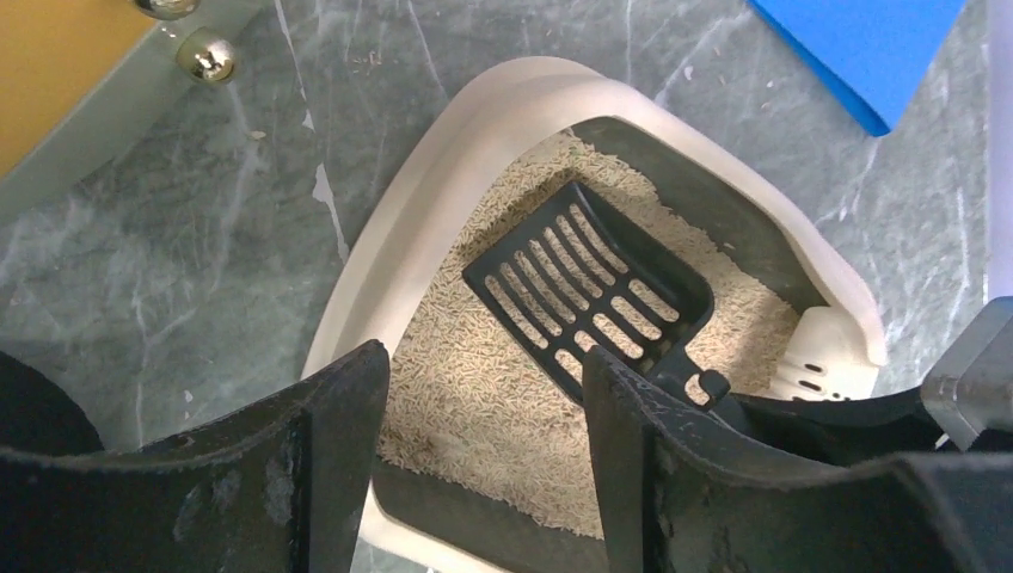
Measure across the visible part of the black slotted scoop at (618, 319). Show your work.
True span ≈ 12.7 cm
Edges: (527, 218), (683, 391)
Span in the image = √((683 - 527)² + (391 - 218)²) = 233 px
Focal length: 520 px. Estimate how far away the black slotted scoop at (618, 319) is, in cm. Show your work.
Depth = focal length · true span / span in the image = 520 · 12.7 / 233 = 28.3 cm
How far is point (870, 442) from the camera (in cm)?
19.8
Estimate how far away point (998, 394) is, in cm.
11.4
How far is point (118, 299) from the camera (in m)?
0.26
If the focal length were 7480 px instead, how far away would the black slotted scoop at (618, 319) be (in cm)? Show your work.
Depth = focal length · true span / span in the image = 7480 · 12.7 / 233 = 407.7 cm
